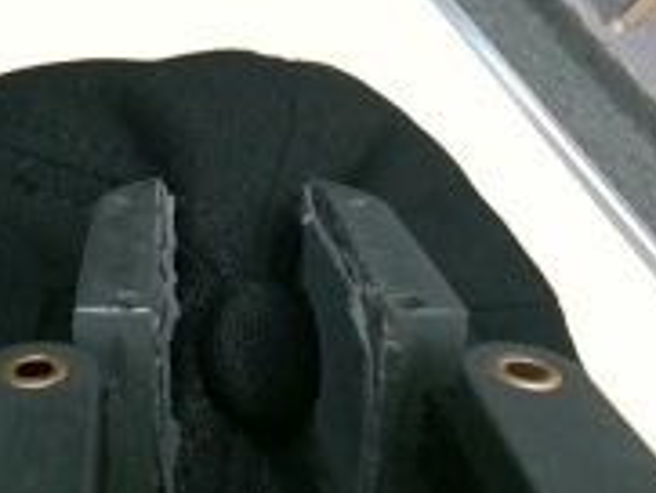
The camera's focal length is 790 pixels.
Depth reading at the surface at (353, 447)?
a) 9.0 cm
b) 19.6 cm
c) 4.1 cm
a
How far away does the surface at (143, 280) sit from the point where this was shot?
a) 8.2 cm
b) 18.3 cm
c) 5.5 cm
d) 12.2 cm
a
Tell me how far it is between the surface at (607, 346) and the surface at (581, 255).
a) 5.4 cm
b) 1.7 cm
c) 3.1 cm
a
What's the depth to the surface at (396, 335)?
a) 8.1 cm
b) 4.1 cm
a
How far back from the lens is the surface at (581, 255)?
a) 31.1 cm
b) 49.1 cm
b
